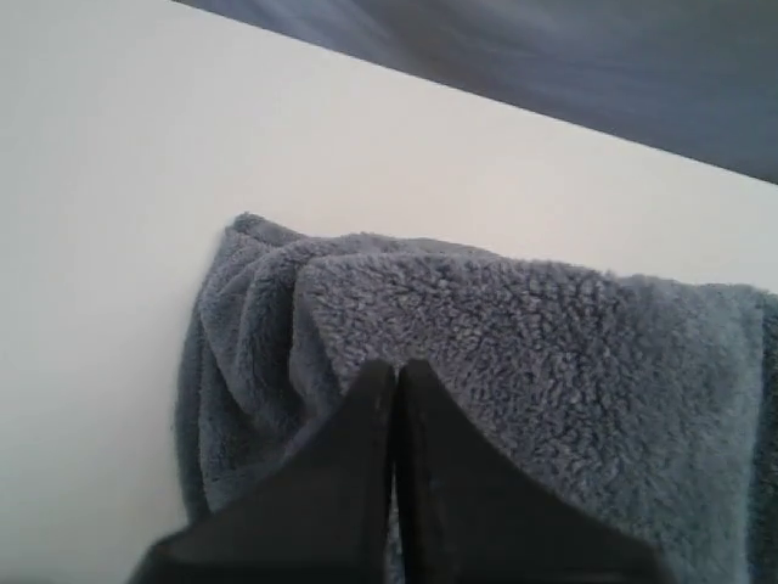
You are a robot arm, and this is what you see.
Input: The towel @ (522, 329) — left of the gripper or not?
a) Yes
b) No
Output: b) No
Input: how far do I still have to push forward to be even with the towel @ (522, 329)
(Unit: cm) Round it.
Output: 3 cm
